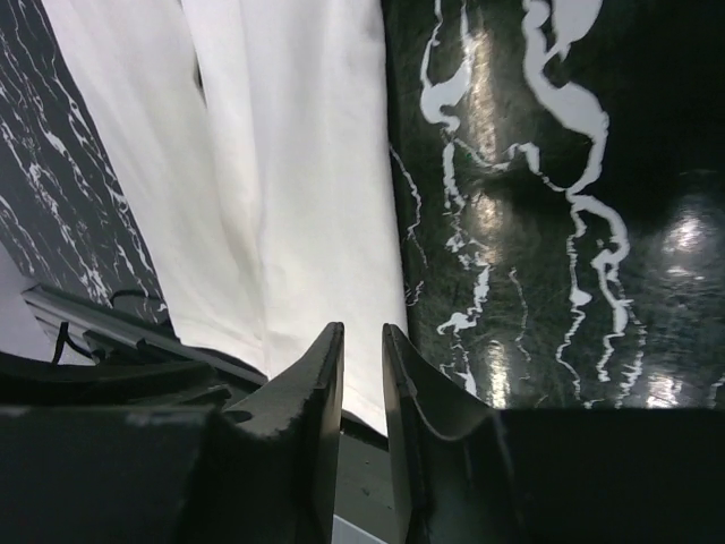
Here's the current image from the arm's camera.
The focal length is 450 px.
Measured from the camera, the white cloth near <257, 187> is 23.6 centimeters away.
The side offset from the fingertips to the white cloth near <257, 187> works out to 5.6 centimeters to the left.
